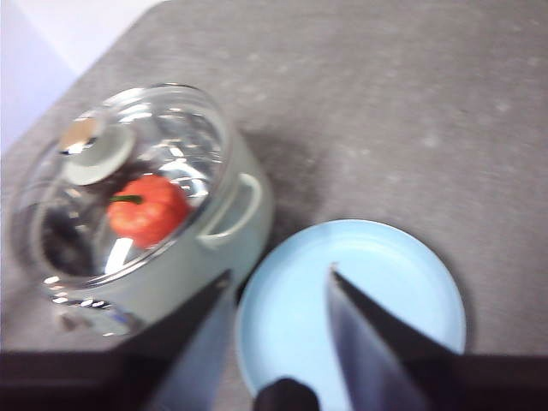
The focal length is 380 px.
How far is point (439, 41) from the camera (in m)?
0.53
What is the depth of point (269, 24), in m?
0.71
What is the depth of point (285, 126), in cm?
54.1
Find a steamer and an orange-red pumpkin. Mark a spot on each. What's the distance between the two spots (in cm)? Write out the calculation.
Steamer: at (213, 240), depth ≈ 31.9 cm
Orange-red pumpkin: at (146, 209), depth ≈ 39.0 cm
Difference across the image ≈ 8.3 cm
Depth difference = 39.0 - 31.9 = 7.1 cm
Total distance = sqrt(difference across the image^2 + depth difference^2) = sqrt(8.3^2 + 7.1^2) = 10.9 cm
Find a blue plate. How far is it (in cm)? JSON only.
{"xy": [390, 272], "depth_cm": 37.3}
